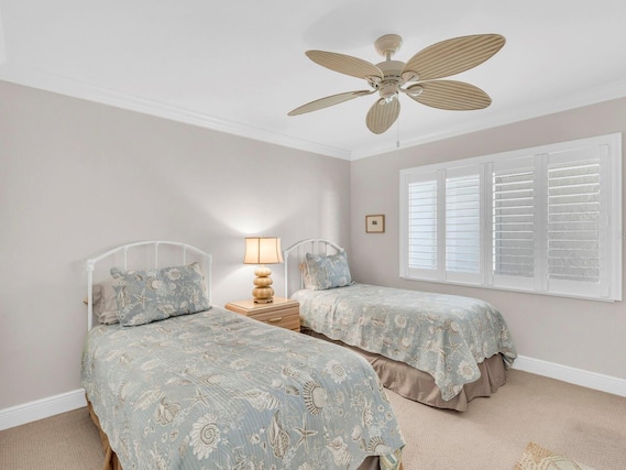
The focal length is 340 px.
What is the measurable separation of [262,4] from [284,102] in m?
1.30

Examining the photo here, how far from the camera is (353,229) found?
4990 mm

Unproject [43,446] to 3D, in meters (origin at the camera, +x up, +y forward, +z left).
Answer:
(-1.37, 2.17, 1.75)

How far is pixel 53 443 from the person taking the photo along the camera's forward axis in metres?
2.21

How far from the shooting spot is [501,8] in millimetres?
1855

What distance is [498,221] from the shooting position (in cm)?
352

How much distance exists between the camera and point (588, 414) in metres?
2.58

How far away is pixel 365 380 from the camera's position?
5.82 feet

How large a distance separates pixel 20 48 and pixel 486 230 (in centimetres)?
416

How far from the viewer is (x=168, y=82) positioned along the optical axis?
2667 mm

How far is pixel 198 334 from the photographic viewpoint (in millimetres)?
2245

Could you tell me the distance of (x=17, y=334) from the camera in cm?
242

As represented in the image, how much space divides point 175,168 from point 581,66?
11.2 ft

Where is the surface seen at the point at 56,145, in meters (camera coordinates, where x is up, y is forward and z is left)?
(0.69, 2.59, 1.98)

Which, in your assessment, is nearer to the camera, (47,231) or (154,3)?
(154,3)

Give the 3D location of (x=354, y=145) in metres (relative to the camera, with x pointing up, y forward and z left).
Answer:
(1.22, 4.66, -0.57)

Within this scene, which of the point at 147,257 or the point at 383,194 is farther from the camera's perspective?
the point at 383,194

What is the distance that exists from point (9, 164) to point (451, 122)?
396 centimetres

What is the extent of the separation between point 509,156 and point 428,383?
2363 mm

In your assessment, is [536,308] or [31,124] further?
[536,308]

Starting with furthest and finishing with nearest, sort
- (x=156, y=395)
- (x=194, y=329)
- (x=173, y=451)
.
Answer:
(x=194, y=329) → (x=156, y=395) → (x=173, y=451)

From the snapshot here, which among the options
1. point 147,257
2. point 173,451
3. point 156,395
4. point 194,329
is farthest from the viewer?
point 147,257

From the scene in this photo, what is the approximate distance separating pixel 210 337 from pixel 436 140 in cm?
335
